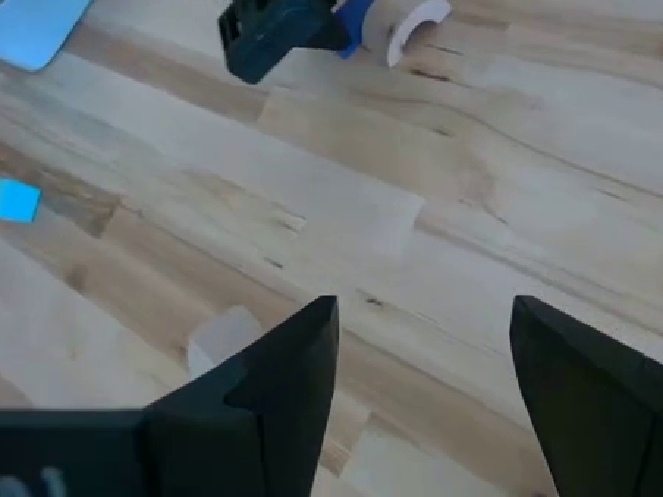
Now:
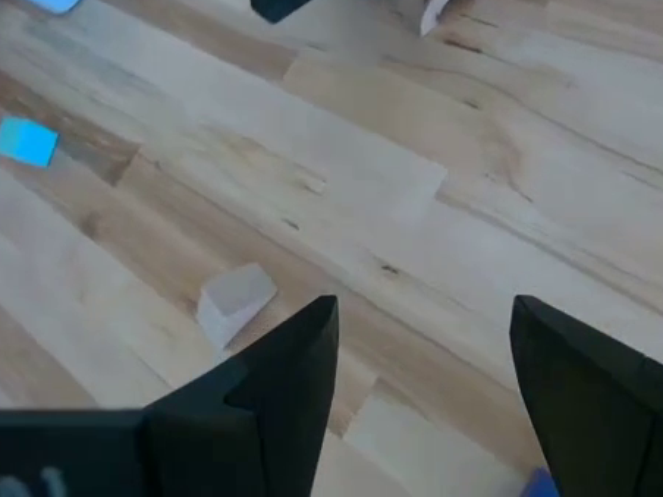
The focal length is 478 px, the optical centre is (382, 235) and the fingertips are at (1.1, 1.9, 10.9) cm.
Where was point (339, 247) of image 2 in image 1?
[323, 283]
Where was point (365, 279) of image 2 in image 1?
[351, 313]
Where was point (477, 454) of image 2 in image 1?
[476, 484]
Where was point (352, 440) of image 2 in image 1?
[349, 478]
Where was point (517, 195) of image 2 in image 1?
[492, 219]
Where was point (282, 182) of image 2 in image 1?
[262, 222]
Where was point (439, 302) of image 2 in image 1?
[425, 332]
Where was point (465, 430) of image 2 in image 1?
[462, 460]
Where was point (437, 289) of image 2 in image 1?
[423, 319]
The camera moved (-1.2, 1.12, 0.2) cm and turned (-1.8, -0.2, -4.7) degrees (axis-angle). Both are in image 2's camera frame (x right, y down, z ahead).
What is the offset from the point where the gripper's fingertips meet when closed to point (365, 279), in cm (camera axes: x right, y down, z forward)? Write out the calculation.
In image 1: (351, 313)
Lens distortion: small
Corrected for the turn = (351, 313) rotated by (1.8, 0.2, 4.7) degrees = (347, 295)
Shift in x = 347 - 365 = -18 px
Pixels from centre = 347 - 382 = -35 px
Depth = (focal length × move right - pixels from centre × move ahead) / shift = (478 × (-1.2) - (-35) × 0.2) / (-18) = (-573.6 - (-7)) / (-18) = -566.6 / (-18) = 31.5 cm
Right of the camera = (x - centre x) × depth / focal length = (365 - 382) × 31.5 / 478 = -1.1 cm
Down from the camera = (y - centre y) × depth / focal length = (279 - 235) × 31.5 / 478 = 2.9 cm
Offset = (right, down, depth) - fingertips = (-1.1, 2.9, 31.5) - (1.1, 1.9, 10.9) = (-2.2, 1.0, 20.6) cm
Between the fingers? no
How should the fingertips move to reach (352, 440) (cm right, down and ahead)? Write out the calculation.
In image 1: (349, 478)
Lens distortion: small
Corrected for the turn = (349, 478) rotated by (1.8, 0.2, 4.7) degrees = (332, 456)
Shift in x = 332 - 352 = -20 px
Pixels from centre = 332 - 382 = -50 px
Depth = (focal length × move right - pixels from centre × move ahead) / shift = (478 × (-1.2) - (-50) × 0.2) / (-20) = (-573.6 - (-10)) / (-20) = -563.6 / (-20) = 28.2 cm
Right of the camera = (x - centre x) × depth / focal length = (352 - 382) × 28.2 / 478 = -1.8 cm
Down from the camera = (y - centre y) × depth / focal length = (440 - 235) × 28.2 / 478 = 12.1 cm
Offset = (right, down, depth) - fingertips = (-1.8, 12.1, 28.2) - (1.1, 1.9, 10.9) = (-2.9, 10.2, 17.3) cm
Between the fingers? no
